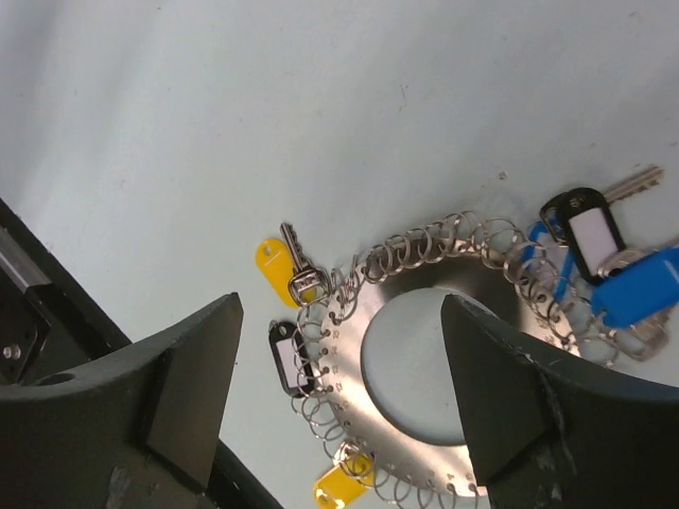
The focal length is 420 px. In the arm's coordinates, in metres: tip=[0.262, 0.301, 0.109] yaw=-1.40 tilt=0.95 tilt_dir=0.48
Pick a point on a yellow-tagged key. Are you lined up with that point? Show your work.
Yellow-tagged key: at (272, 259)
Where the gripper would land if lowered vertically: (406, 286)
Offset right in the picture ≈ -0.086 m
Offset up in the picture ≈ 0.015 m
Picture right, in the arm's axes = (cos(yaw), sin(yaw)) = (cos(-1.40), sin(-1.40)) = (0.170, -0.985)
Picture up, in the arm's axes = (-sin(yaw), cos(yaw)) = (0.985, 0.170)
Move = offset right · picture right + offset up · picture up = -0.086 · (0.170, -0.985) + 0.015 · (0.985, 0.170) = (0.000, 0.087) m
New position = tip + move = (0.262, 0.301) + (0.000, 0.087) = (0.262, 0.388) m
Length of the move = √(0.000² + 0.087²) = 0.087 m
Lined up (within 0.02 m)? 0.087 ≥ 0.02, so no
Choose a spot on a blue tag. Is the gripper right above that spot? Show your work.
Blue tag: at (559, 255)
Where the gripper would land if lowered vertically: (406, 286)
Offset right in the picture ≈ 0.077 m
Offset up in the picture ≈ 0.016 m
Picture right, in the arm's axes = (cos(yaw), sin(yaw)) = (cos(-1.40), sin(-1.40)) = (0.170, -0.985)
Picture up, in the arm's axes = (-sin(yaw), cos(yaw)) = (0.985, 0.170)
Move = offset right · picture right + offset up · picture up = 0.077 · (0.170, -0.985) + 0.016 · (0.985, 0.170) = (0.029, -0.073) m
New position = tip + move = (0.262, 0.301) + (0.029, -0.073) = (0.291, 0.228) m
Length of the move = √(0.029² + (-0.073)²) = 0.079 m
Lined up (within 0.02 m)? 0.079 ≥ 0.02, so no
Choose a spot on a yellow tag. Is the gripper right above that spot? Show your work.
Yellow tag: at (335, 490)
Where the gripper would land if lowered vertically: (406, 286)
Offset right in the picture ≈ -0.048 m
Offset up in the picture ≈ -0.130 m
Picture right, in the arm's axes = (cos(yaw), sin(yaw)) = (cos(-1.40), sin(-1.40)) = (0.170, -0.985)
Picture up, in the arm's axes = (-sin(yaw), cos(yaw)) = (0.985, 0.170)
Move = offset right · picture right + offset up · picture up = -0.048 · (0.170, -0.985) + (-0.130) · (0.985, 0.170) = (-0.136, 0.025) m
New position = tip + move = (0.262, 0.301) + (-0.136, 0.025) = (0.126, 0.326) m
Length of the move = √((-0.136)² + 0.025²) = 0.138 m
Lined up (within 0.02 m)? 0.138 ≥ 0.02, so no
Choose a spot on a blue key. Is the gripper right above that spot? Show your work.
Blue key: at (644, 288)
Where the gripper would land if lowered vertically: (406, 286)
Offset right in the picture ≈ 0.111 m
Offset up in the picture ≈ 0.001 m
Picture right, in the arm's axes = (cos(yaw), sin(yaw)) = (cos(-1.40), sin(-1.40)) = (0.170, -0.985)
Picture up, in the arm's axes = (-sin(yaw), cos(yaw)) = (0.985, 0.170)
Move = offset right · picture right + offset up · picture up = 0.111 · (0.170, -0.985) + 0.001 · (0.985, 0.170) = (0.020, -0.109) m
New position = tip + move = (0.262, 0.301) + (0.020, -0.109) = (0.282, 0.192) m
Length of the move = √(0.020² + (-0.109)²) = 0.111 m
Lined up (within 0.02 m)? 0.111 ≥ 0.02, so no
